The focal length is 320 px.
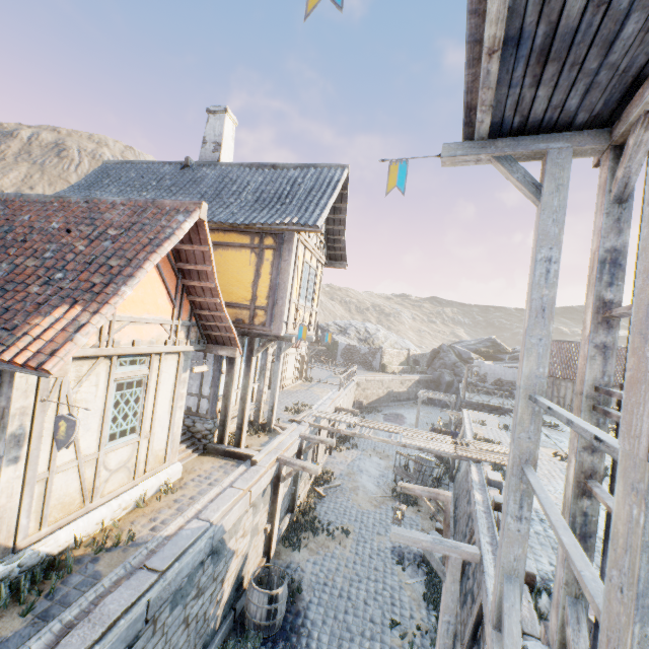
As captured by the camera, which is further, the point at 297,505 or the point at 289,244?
the point at 297,505

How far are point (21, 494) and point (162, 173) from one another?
11096mm

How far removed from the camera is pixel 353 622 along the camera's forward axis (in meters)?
8.56

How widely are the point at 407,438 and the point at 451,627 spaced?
277 inches

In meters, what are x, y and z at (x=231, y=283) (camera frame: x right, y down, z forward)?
(-2.79, -1.23, 9.74)

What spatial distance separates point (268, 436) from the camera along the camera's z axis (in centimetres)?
1230

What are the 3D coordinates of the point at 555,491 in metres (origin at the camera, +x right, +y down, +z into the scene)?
(7.54, 5.45, 10.60)

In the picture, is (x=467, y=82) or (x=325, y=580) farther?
(x=325, y=580)

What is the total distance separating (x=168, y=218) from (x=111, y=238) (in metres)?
1.03

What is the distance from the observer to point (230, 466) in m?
9.37

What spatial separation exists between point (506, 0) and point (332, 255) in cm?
1108

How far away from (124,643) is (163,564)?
1006 millimetres

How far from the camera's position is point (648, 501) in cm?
127

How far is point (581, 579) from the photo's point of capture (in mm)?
1958

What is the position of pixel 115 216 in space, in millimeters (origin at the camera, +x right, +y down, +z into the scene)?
(-3998, -2062, 6195)

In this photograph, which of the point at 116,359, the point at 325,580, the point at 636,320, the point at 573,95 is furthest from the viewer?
the point at 325,580

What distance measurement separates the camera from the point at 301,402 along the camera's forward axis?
18.8 metres

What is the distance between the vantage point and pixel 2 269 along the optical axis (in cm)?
543

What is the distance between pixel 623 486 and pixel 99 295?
18.7 ft

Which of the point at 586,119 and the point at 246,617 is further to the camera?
the point at 246,617

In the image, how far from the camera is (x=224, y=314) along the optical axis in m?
7.86

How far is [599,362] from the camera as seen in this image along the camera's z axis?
3555 millimetres

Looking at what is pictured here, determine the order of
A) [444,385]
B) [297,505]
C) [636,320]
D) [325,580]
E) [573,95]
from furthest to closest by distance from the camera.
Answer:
[444,385] > [297,505] > [325,580] > [573,95] > [636,320]
